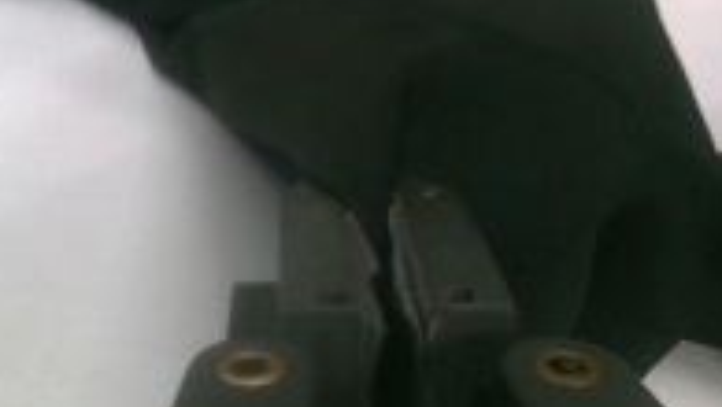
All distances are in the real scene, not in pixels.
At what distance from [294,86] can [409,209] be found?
0.259 ft

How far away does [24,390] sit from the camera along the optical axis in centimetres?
15.5

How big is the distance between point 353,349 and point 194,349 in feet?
0.320

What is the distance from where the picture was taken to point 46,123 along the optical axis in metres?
0.187

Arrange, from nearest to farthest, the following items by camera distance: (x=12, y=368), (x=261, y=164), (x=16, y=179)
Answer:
(x=12, y=368) < (x=16, y=179) < (x=261, y=164)

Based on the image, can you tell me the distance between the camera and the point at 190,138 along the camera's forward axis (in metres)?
0.200

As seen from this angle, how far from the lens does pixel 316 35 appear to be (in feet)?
0.614

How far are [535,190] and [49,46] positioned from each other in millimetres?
125

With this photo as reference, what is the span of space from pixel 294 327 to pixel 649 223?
0.449ft

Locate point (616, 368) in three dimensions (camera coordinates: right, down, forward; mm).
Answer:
(23, 15, 75)

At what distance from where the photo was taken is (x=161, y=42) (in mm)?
206

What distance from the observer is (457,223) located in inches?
3.85

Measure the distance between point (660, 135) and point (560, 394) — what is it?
144 mm

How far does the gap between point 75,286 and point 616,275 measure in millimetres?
125

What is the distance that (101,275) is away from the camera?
0.173 meters

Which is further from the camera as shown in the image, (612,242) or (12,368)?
(612,242)

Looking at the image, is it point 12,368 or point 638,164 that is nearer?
point 12,368

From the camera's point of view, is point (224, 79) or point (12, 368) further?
point (224, 79)

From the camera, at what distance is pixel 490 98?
185 millimetres

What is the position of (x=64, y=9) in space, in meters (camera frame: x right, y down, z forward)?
(-0.079, -0.052, 0.206)

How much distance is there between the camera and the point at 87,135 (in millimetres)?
190

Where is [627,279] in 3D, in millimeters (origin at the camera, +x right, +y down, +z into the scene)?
(63, 18, 199)

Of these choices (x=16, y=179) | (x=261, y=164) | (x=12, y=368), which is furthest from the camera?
(x=261, y=164)
